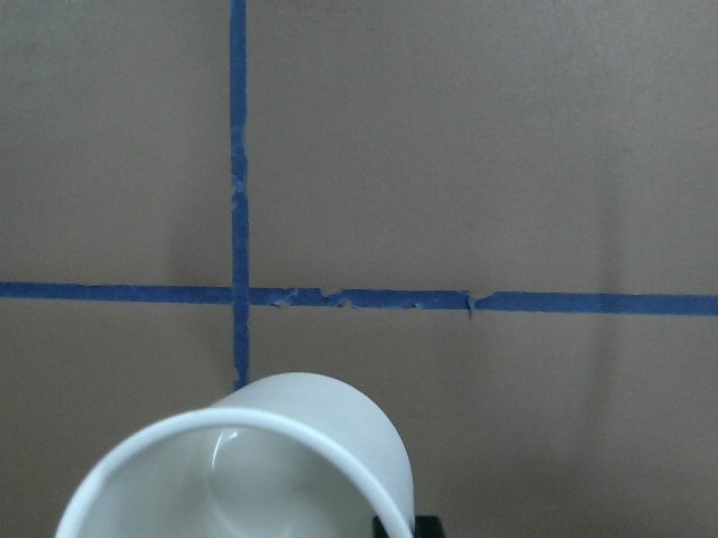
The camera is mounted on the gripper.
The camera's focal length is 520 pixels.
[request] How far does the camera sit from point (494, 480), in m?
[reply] 0.263 m
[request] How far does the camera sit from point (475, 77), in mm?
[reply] 262 mm
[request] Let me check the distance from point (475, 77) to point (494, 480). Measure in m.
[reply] 0.204 m
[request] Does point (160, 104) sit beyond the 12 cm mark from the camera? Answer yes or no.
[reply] yes
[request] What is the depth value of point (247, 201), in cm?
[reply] 28.6 cm
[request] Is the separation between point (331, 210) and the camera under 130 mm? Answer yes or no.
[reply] no
